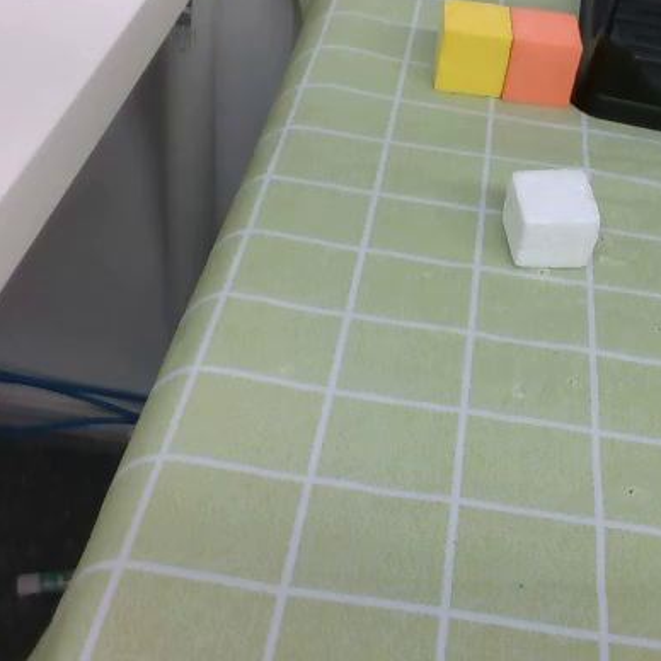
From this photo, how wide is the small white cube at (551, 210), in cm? roughly 4.3cm
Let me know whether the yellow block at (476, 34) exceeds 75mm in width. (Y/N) N.
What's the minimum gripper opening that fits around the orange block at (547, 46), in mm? Best guess: 35mm.
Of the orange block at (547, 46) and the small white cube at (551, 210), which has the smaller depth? I'd say the small white cube.
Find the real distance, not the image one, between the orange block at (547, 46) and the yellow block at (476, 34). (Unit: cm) About 3.8cm, straight-line.
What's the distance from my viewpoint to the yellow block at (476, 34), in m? Maybe 0.532m.
